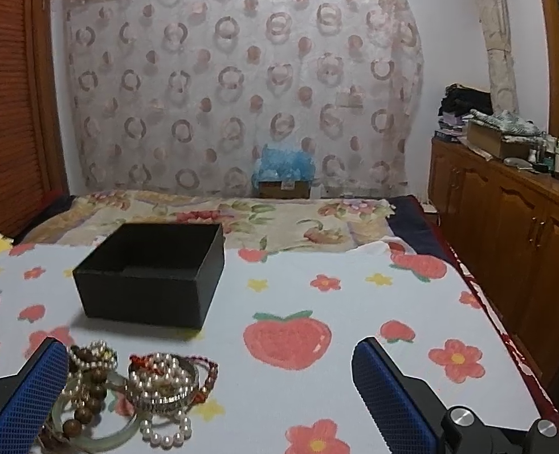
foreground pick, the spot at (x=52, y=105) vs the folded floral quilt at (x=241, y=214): The folded floral quilt at (x=241, y=214)
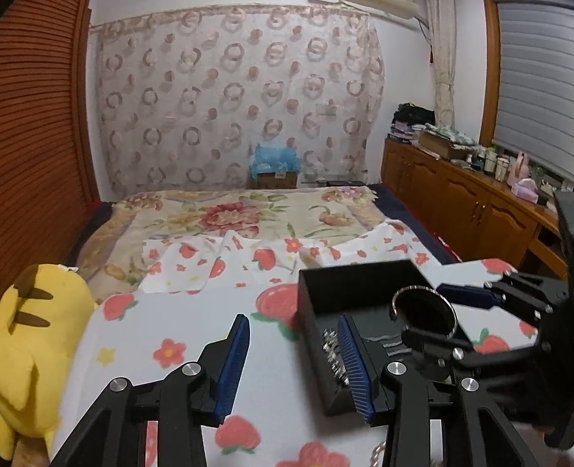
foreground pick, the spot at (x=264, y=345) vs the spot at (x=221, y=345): The spot at (x=221, y=345)
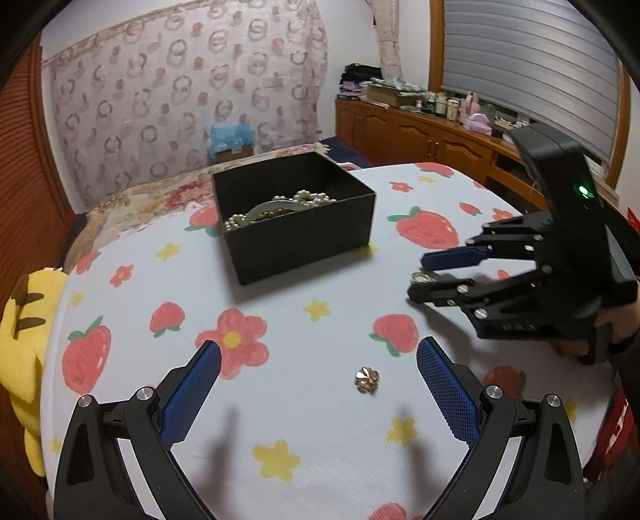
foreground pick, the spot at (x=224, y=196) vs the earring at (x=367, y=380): The earring at (x=367, y=380)
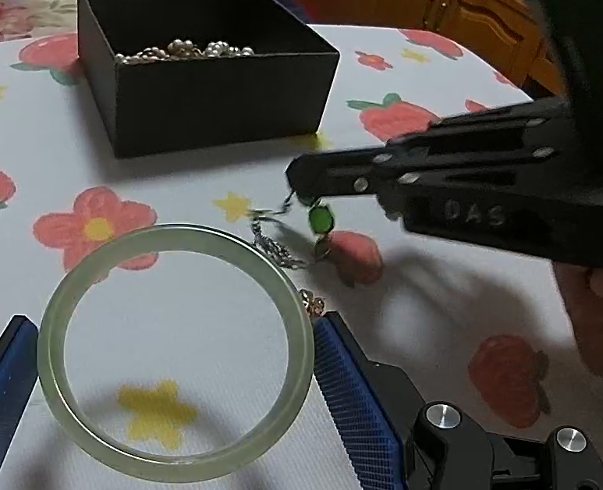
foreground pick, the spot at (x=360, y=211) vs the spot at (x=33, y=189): The spot at (x=33, y=189)
